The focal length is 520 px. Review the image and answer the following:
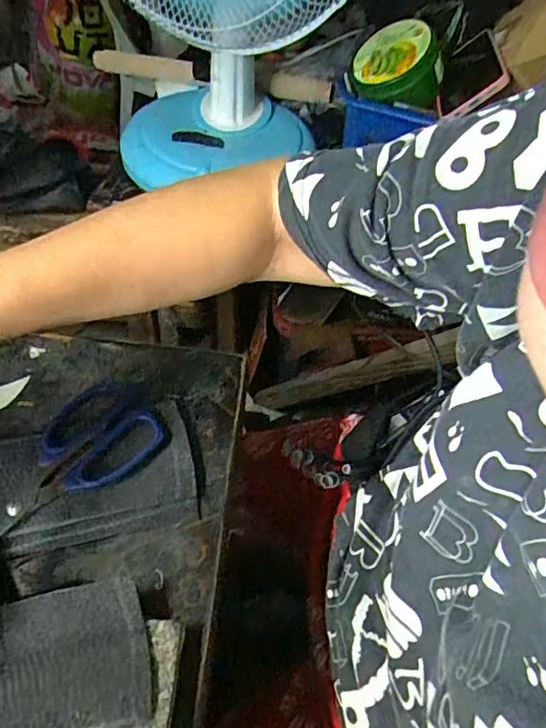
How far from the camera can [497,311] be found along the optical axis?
29.7cm

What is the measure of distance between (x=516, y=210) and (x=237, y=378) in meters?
0.262

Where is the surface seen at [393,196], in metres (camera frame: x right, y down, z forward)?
(0.066, -0.091, 0.283)

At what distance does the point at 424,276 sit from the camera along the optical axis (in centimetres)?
30.7

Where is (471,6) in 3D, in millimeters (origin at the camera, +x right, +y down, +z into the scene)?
(251, -452, 659)

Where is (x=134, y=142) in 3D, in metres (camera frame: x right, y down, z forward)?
(-0.193, -0.309, 0.725)

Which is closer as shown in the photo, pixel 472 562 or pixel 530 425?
pixel 530 425

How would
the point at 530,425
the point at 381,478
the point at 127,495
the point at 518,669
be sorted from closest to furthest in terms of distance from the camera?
the point at 518,669
the point at 530,425
the point at 127,495
the point at 381,478

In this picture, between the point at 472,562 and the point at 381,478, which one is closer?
the point at 472,562

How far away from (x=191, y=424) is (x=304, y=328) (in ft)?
2.216

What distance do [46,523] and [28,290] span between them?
0.166 m

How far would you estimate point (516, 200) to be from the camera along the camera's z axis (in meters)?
0.244

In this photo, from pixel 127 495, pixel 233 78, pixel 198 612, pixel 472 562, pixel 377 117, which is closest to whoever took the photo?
pixel 472 562

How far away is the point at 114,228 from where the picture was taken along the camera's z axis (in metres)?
0.311

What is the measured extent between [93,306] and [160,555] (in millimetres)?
175

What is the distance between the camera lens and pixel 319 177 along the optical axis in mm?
317

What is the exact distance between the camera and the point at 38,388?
43.1cm

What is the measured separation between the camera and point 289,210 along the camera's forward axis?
0.328m

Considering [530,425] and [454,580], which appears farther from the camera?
[454,580]

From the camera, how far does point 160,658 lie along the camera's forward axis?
0.995ft

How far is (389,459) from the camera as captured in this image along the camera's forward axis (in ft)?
1.489

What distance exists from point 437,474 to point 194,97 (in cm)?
72.6

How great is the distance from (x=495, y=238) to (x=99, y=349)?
13.00 inches
